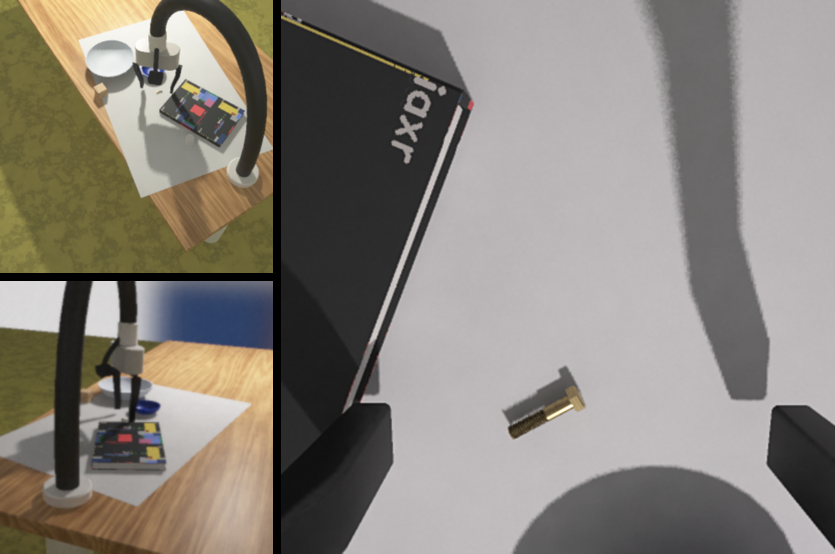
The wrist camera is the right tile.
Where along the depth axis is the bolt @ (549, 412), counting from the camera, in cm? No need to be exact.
13 cm.

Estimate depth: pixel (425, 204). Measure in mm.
127 mm.

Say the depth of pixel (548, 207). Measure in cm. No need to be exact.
13 cm.

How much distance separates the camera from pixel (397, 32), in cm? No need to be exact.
12 cm.

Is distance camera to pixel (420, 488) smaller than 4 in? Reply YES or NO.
NO.

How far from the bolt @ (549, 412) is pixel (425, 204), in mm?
63 mm.

